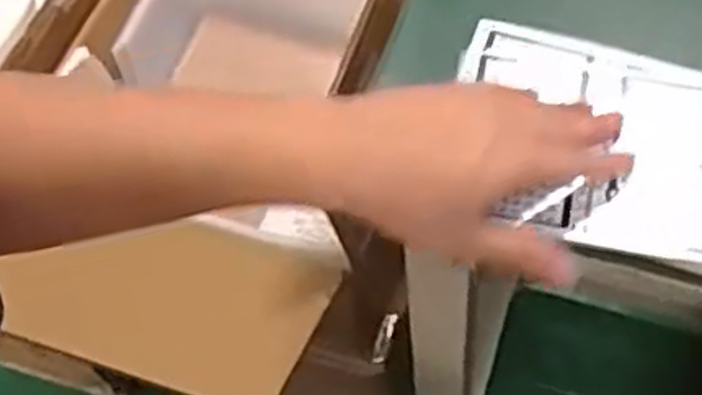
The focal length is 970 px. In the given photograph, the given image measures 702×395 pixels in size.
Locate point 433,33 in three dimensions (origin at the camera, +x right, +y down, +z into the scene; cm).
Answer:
(5.1, -10.0, 59.1)

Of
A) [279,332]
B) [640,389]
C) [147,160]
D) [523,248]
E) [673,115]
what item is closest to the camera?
[147,160]

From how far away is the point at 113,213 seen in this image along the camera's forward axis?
442mm

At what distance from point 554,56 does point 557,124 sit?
9.2cm

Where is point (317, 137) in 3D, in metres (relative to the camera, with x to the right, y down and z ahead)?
(-0.015, -0.027, 0.433)

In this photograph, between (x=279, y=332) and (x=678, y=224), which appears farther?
(x=279, y=332)

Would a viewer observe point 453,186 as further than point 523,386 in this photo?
No

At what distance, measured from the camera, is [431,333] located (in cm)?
69.4

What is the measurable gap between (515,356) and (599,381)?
11.1 cm

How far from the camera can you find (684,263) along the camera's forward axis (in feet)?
1.634

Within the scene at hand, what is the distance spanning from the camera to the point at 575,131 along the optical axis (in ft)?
1.647

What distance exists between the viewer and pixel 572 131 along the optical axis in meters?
0.500

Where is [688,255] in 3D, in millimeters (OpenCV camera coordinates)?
(174, 30, 498)

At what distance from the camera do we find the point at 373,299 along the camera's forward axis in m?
0.918

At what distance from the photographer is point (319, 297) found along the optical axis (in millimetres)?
707

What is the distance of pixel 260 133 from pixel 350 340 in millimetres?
518

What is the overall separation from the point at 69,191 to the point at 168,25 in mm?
623

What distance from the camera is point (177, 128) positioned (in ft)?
1.373

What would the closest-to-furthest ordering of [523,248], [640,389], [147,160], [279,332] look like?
[147,160]
[523,248]
[279,332]
[640,389]

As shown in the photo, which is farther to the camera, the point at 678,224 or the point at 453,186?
the point at 678,224

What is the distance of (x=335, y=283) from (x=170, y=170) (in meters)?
0.313

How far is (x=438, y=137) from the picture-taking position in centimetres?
44.8

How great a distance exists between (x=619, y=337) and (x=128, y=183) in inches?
37.27
